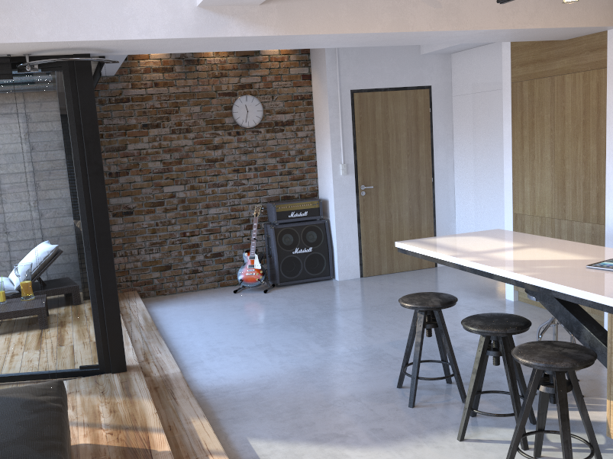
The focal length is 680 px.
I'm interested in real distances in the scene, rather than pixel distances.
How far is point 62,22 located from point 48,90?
27.0 inches

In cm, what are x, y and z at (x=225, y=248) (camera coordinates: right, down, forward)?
(-93, 22, 775)

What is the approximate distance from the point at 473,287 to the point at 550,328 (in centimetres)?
156

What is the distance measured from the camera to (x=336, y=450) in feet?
11.7

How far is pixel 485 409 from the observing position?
3.99m

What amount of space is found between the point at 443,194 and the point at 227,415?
479cm

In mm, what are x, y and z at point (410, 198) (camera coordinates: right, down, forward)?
(1205, -357, 7956)

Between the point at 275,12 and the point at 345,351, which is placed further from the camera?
the point at 345,351

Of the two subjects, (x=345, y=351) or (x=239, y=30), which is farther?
(x=345, y=351)

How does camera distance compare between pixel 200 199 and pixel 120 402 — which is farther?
pixel 200 199

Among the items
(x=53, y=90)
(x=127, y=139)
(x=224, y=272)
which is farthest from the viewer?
(x=224, y=272)

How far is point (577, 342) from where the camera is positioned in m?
5.09

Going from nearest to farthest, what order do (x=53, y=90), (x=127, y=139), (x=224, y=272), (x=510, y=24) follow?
(x=53, y=90) → (x=510, y=24) → (x=127, y=139) → (x=224, y=272)

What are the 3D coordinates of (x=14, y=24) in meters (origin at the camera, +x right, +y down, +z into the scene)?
(-1.53, -1.08, 3.54)

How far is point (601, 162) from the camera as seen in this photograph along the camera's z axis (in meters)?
5.21

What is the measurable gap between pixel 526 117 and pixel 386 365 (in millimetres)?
2603

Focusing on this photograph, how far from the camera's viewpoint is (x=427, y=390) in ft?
14.2

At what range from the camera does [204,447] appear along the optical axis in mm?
3454

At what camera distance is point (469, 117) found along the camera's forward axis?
7730mm

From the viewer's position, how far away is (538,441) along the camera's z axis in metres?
3.33

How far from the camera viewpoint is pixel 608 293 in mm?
2910

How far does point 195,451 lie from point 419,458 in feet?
3.77

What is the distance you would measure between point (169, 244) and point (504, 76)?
3876 millimetres
